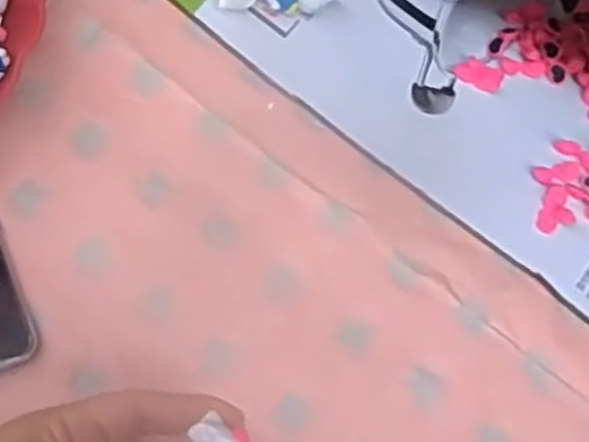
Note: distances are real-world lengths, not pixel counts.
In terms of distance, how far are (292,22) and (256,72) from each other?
0.04 m

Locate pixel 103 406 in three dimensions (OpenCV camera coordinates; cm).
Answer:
(-7.6, 7.3, 32.3)

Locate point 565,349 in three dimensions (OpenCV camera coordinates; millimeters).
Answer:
(127, 60, 445)

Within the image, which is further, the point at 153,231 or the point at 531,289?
the point at 531,289

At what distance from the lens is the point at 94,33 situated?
42.4 centimetres

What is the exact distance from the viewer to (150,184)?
0.41 m

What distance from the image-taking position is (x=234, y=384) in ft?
1.31

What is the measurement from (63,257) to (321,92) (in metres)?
0.16

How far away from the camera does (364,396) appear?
0.42m

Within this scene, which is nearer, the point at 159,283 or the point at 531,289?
the point at 159,283

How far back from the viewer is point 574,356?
445 mm

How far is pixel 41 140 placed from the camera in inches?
15.87

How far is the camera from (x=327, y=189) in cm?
43.4

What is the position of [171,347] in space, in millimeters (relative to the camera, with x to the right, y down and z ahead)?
(-60, 60, 395)

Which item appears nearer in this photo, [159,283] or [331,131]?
[159,283]

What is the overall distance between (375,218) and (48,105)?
17.9 centimetres

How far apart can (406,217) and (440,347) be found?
0.07 metres

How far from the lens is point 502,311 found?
44.2 cm

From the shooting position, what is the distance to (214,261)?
410mm

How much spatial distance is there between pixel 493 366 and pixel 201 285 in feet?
0.47

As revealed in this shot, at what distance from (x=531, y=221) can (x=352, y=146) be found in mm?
94
